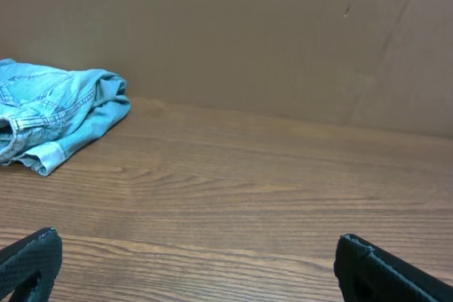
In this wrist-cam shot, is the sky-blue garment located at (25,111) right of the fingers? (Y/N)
N
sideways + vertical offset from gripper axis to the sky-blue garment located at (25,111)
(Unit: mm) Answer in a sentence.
The alignment correction needed for the sky-blue garment located at (25,111) in the gripper's frame is 216 millimeters to the left and 48 millimeters down.
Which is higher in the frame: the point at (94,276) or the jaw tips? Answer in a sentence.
The jaw tips are higher in the frame.
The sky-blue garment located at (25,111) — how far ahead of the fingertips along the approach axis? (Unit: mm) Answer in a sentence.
The axial distance from the jaws to the sky-blue garment located at (25,111) is 262 millimeters.
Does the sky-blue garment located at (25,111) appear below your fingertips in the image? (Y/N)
N.
